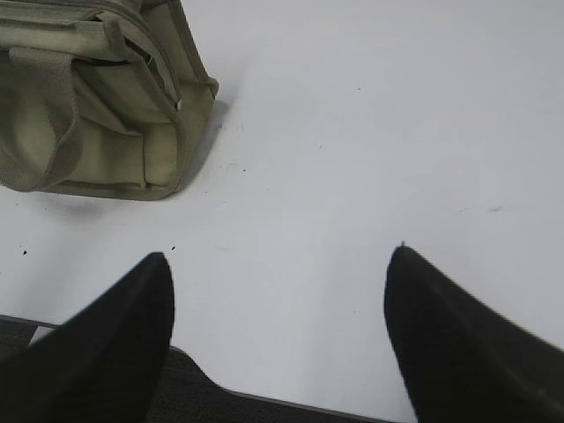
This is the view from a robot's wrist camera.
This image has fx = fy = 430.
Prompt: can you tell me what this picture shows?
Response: a mostly empty white surface with an olive fabric item at the upper left and two dark, blurry gripper fingers at the bottom.

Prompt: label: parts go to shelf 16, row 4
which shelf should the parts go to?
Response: the parts should go to shelf 16.

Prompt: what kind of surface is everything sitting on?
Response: a plain white tabletop with a few specks

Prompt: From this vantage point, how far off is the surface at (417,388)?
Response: ~10.0 centimeters

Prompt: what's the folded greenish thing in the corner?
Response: it looks like an olive green fabric bag or pouch.

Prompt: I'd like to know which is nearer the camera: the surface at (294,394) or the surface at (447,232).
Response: the surface at (294,394)

